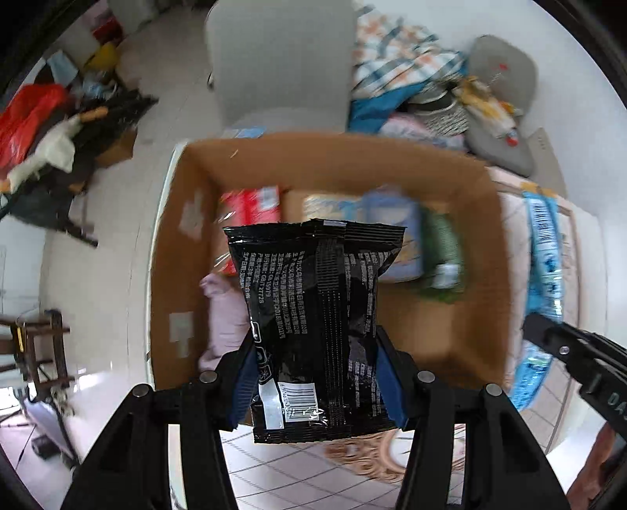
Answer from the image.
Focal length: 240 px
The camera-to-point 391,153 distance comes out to 20.5 cm.
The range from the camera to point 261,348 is 9.7 cm.
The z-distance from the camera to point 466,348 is 22.8 cm.
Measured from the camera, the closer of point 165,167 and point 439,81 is point 439,81.
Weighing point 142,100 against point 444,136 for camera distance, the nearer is point 444,136.
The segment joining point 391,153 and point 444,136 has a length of 75.1 cm.
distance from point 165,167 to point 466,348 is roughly 139.0 cm
